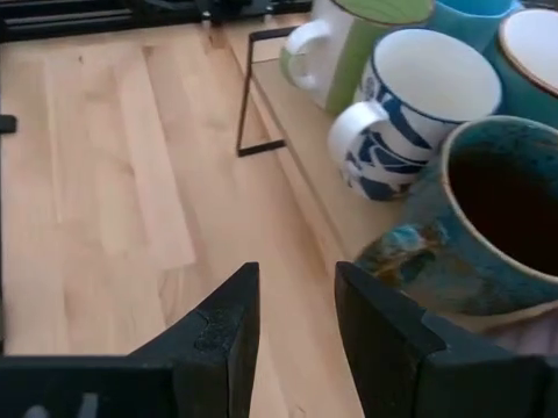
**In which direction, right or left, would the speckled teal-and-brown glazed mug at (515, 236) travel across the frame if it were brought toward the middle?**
Left

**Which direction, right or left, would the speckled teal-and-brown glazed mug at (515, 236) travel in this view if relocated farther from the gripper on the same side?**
Right

